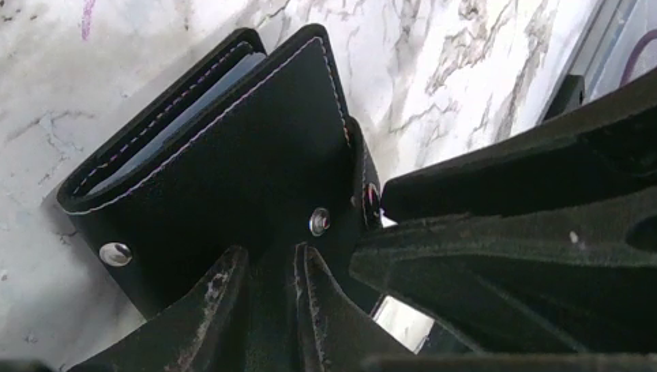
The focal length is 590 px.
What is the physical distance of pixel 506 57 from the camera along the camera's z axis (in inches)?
12.52

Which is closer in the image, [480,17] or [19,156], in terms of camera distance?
[19,156]

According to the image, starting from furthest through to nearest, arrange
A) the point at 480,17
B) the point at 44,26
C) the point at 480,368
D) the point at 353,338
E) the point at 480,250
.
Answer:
the point at 480,17 → the point at 480,250 → the point at 44,26 → the point at 353,338 → the point at 480,368

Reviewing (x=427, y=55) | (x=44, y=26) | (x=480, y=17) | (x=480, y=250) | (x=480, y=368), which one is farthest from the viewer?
(x=480, y=17)

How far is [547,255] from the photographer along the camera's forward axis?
0.402 ft

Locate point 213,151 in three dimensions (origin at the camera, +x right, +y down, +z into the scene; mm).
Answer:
(-27, -8, 136)

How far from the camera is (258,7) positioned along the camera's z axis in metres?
0.163

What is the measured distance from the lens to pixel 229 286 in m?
0.111

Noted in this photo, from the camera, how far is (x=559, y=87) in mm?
411

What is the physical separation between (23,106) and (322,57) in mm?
75

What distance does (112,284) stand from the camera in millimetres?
140

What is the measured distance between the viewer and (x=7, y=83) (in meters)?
0.111

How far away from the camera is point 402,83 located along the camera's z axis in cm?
23.5

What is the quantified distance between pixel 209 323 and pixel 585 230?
0.075 meters

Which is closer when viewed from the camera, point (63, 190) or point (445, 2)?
point (63, 190)

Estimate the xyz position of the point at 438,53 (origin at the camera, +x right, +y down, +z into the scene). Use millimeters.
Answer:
(47, -57, 255)

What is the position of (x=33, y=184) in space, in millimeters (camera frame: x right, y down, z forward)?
(-61, 0, 119)

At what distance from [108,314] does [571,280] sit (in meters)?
0.108

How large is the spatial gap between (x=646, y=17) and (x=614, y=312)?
0.545 m

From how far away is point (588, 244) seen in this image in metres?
0.115

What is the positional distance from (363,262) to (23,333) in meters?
0.084

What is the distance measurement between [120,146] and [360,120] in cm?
10.4
